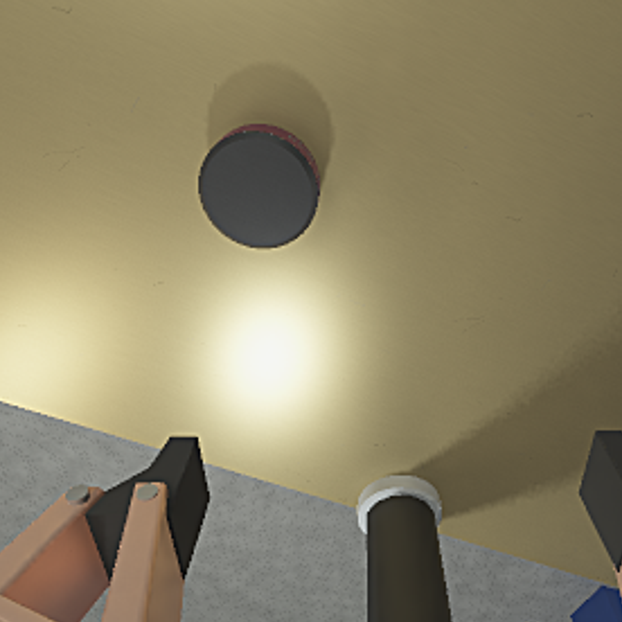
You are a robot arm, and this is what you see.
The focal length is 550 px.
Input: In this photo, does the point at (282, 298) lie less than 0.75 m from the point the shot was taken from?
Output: yep
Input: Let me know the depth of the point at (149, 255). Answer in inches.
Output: 18.3 in
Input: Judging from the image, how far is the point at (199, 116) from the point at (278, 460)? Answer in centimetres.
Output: 33.6 cm
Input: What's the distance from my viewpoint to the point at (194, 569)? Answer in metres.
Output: 1.679 m
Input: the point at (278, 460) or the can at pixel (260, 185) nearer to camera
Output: the can at pixel (260, 185)
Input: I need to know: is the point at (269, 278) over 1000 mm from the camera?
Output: nope
